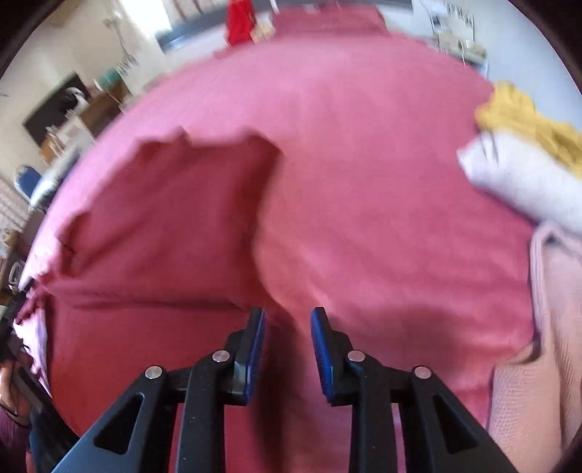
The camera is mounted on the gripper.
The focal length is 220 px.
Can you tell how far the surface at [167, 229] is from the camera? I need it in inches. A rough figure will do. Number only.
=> 6
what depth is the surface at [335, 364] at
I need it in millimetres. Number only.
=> 72
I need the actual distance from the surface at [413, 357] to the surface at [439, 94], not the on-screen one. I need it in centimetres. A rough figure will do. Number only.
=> 37
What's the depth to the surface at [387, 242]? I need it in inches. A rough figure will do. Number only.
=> 6
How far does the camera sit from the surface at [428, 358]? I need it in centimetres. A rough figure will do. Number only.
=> 10
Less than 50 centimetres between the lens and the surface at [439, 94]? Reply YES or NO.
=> YES.
